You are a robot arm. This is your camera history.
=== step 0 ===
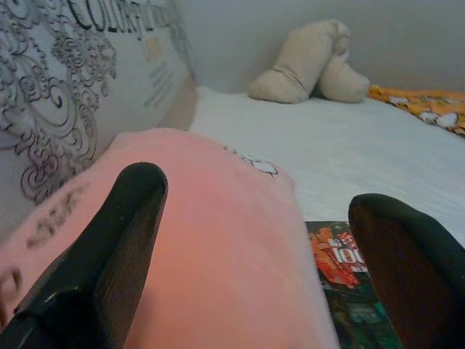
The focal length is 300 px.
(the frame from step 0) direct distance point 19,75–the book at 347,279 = 14.8 inches
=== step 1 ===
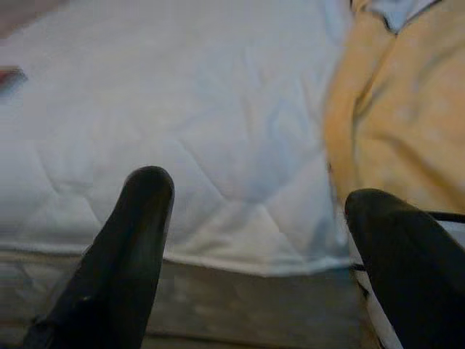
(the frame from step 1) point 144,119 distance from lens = 12.6 inches
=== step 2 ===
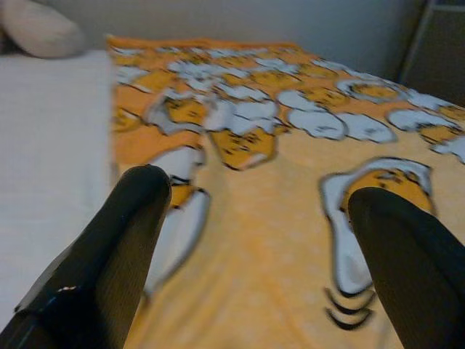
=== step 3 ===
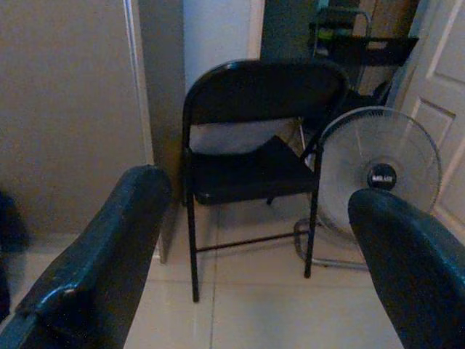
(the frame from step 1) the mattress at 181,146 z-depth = 11.1 inches
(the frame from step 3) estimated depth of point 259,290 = 35.6 inches
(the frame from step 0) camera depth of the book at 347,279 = 13.0 inches
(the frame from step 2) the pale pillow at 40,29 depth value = 33.4 inches
